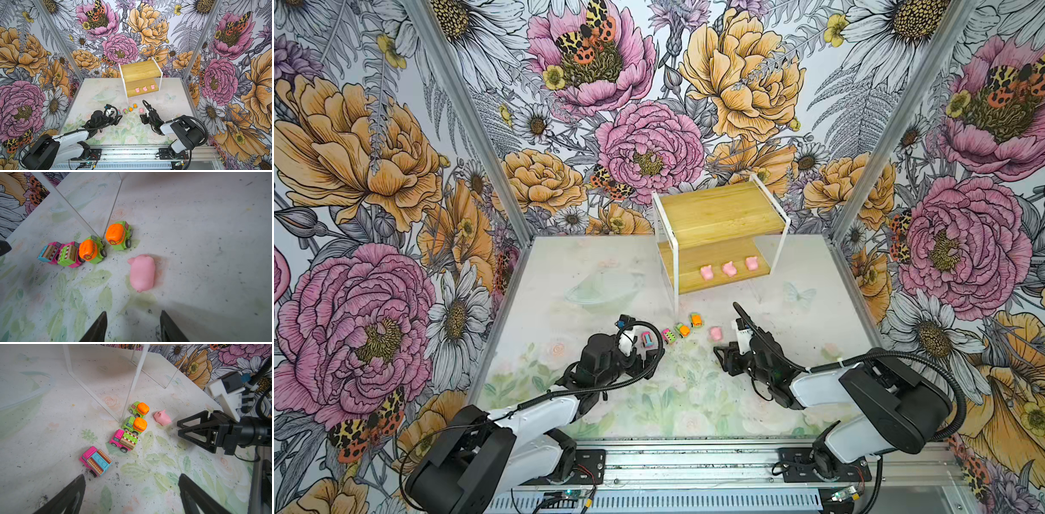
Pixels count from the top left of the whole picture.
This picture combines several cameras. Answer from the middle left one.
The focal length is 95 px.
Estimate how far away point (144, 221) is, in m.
0.179
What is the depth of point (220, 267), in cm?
10.7
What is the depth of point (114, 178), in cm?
30.8
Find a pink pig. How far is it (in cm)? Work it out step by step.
Position in the image: (141, 273)
Opposite edges: (130, 274), (155, 271)
Size in pixels = sqrt((155 - 130)**2 + (274 - 271)**2) = 25 px
Actual size ~ 3.1 cm
Distance from the camera = focal length * actual size / size in pixels = 95 * 3.1 / 25 = 11.8 cm
